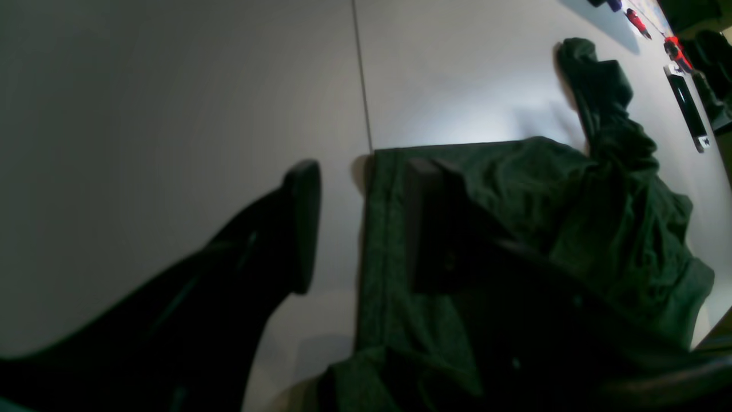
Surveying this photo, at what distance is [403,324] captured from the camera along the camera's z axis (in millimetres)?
203

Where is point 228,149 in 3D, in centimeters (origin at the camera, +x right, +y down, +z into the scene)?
(-8.1, -3.4, 17.6)

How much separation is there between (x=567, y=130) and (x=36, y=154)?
1.599ft

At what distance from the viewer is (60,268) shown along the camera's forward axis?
0.128m

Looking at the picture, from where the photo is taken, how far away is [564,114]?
0.408 meters

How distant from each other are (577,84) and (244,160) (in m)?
0.477

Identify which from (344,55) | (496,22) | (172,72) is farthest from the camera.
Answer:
(496,22)

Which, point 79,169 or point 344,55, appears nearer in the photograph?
point 79,169

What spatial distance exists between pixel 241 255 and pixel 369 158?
6.43 inches

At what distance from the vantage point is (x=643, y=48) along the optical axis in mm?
709

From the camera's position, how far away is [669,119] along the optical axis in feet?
2.194

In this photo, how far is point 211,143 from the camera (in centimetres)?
17.2

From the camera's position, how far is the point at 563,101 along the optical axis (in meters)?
0.416

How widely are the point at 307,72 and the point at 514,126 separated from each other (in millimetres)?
232

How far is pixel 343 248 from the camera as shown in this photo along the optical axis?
7.77 inches

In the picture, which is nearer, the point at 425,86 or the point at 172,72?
the point at 172,72

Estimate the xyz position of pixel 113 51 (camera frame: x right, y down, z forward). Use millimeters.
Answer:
(-134, -81, 158)

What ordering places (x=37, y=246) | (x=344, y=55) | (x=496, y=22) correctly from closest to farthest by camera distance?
1. (x=37, y=246)
2. (x=344, y=55)
3. (x=496, y=22)

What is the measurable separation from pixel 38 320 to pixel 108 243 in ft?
0.121

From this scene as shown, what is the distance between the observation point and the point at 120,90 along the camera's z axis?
0.510 feet

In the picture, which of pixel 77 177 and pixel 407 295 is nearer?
pixel 77 177

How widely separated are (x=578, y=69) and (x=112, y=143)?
543 mm

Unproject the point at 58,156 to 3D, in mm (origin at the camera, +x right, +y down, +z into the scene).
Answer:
(-141, -24, 137)
